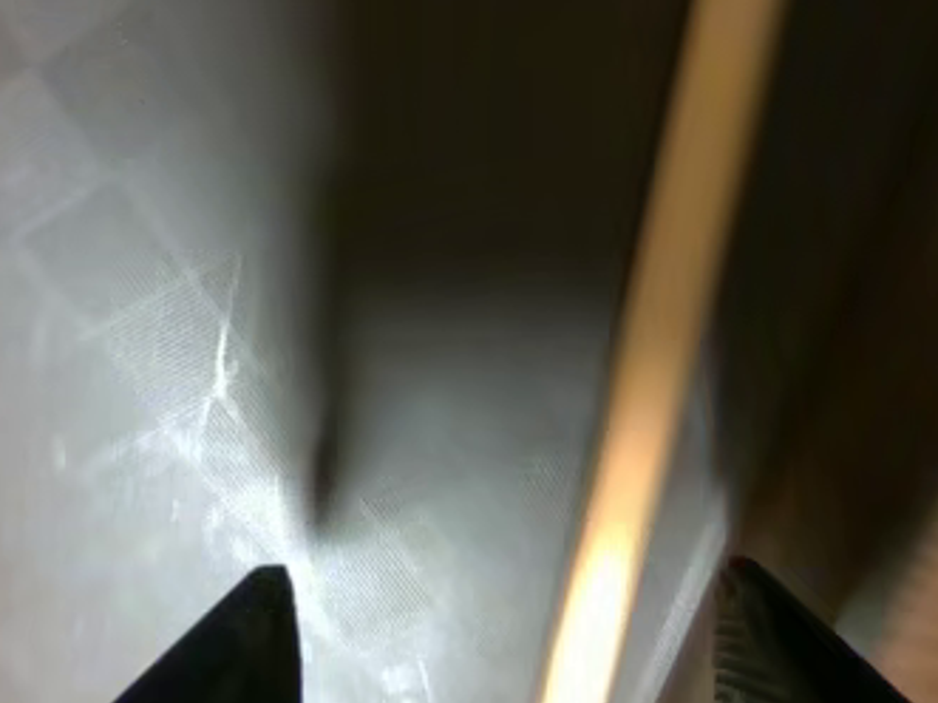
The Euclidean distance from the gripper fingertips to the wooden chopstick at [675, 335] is 4cm.
